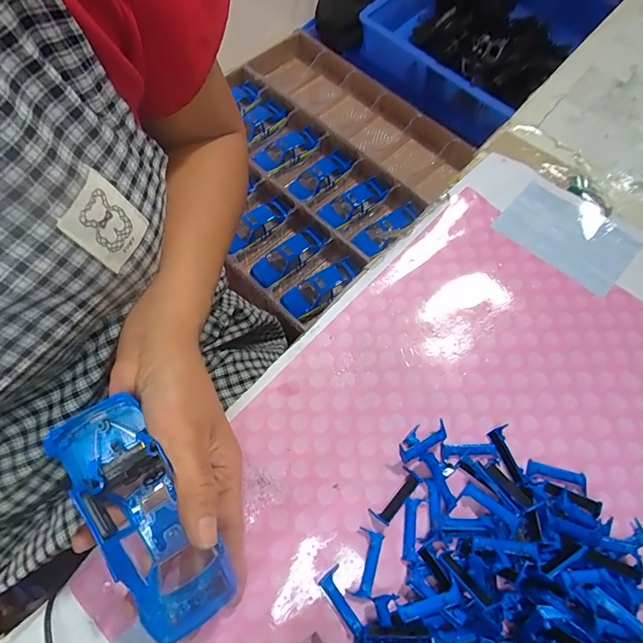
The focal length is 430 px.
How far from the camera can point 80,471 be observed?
248 millimetres

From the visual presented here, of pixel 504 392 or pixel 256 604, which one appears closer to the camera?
pixel 256 604

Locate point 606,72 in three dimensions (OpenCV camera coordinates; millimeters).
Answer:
(325, -284, 487)

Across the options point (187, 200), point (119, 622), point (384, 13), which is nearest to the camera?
point (119, 622)

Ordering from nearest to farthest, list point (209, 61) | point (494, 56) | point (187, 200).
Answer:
1. point (209, 61)
2. point (187, 200)
3. point (494, 56)

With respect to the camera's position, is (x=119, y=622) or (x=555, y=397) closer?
(x=119, y=622)

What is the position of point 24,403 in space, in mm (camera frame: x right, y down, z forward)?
(-208, 58, 298)

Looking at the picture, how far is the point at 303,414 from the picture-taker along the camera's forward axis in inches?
12.09

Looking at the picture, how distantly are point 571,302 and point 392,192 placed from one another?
46.7 cm

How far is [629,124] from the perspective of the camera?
1.461ft

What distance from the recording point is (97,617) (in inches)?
10.07

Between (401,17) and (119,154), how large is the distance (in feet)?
2.94

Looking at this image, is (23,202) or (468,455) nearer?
(23,202)

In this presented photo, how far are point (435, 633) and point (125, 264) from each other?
0.28 m

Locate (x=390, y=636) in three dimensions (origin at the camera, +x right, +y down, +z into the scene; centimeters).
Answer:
(3.9, 17.8, 24.1)

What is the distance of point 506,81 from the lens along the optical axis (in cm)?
74.1

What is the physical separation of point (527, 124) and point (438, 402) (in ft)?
1.08

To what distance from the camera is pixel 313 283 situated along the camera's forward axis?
64.4 centimetres

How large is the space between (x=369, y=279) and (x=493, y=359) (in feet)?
0.38

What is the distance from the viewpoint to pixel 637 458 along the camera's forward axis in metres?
0.29

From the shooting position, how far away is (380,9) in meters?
0.87

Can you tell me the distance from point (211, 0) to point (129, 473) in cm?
30.4

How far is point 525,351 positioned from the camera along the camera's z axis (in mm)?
329
